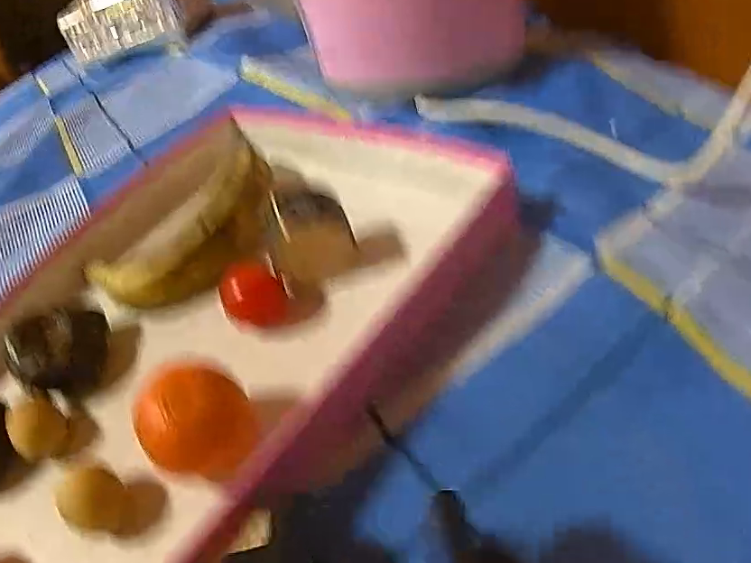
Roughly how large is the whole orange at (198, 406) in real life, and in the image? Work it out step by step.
Real size ≈ 3.5 cm
Endpoints: (187, 474), (206, 364)
Size in the image = sqrt((206 - 187)^2 + (474 - 364)^2) = 112 px
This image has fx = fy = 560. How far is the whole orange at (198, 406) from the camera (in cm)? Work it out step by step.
Depth = focal length * real size / size in the image = 560 * 3.5 / 112 = 17.5 cm
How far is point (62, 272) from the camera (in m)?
0.259
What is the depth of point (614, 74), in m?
0.297
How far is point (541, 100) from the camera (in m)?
0.291
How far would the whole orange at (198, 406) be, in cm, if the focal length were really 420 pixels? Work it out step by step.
Depth = focal length * real size / size in the image = 420 * 3.5 / 112 = 13.1 cm
